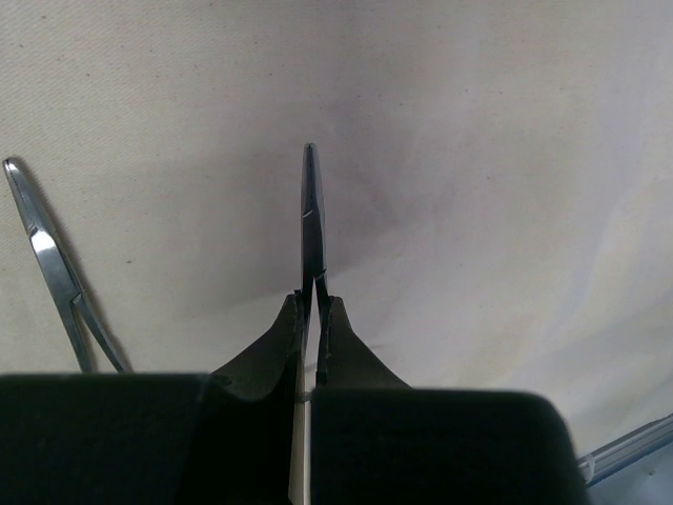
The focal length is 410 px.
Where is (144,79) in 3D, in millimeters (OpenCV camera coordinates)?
(-49, -46, 106)

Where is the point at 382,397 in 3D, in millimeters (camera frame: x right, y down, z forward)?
(4, 11, 33)

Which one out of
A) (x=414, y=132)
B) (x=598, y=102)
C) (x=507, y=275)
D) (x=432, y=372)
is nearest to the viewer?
(x=414, y=132)

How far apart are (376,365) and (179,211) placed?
0.262 feet

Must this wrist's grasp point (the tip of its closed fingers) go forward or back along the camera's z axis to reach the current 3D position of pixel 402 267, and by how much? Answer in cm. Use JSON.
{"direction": "forward", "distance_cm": 2.8}

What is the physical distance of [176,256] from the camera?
135mm

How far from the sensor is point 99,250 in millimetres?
124

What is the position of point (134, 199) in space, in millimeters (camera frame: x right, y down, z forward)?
(-59, -16, 121)

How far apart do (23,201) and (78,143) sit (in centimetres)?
2.2

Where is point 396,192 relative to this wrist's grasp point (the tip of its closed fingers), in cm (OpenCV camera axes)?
(2.9, -4.1, 0.6)

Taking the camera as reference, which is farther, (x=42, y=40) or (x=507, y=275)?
(x=507, y=275)

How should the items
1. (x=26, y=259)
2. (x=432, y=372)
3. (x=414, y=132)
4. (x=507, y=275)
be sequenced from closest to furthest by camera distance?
(x=26, y=259)
(x=414, y=132)
(x=507, y=275)
(x=432, y=372)

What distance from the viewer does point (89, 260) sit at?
125 millimetres

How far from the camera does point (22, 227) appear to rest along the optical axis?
113 millimetres

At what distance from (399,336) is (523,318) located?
0.084 meters

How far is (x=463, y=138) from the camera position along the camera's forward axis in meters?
0.154

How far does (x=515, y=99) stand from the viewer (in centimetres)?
15.4

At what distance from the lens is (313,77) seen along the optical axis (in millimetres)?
122

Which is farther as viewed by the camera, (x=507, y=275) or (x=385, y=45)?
(x=507, y=275)

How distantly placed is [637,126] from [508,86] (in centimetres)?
8.5

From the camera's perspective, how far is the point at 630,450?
0.478m

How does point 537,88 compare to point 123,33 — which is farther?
point 537,88

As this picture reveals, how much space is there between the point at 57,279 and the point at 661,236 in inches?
12.12

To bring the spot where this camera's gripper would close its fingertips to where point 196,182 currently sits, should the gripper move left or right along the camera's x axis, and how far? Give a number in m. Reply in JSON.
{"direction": "left", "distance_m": 0.036}

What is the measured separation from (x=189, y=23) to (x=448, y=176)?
0.103 m

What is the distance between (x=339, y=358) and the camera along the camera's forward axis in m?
0.088

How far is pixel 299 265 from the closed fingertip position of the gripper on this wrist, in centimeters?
1.7
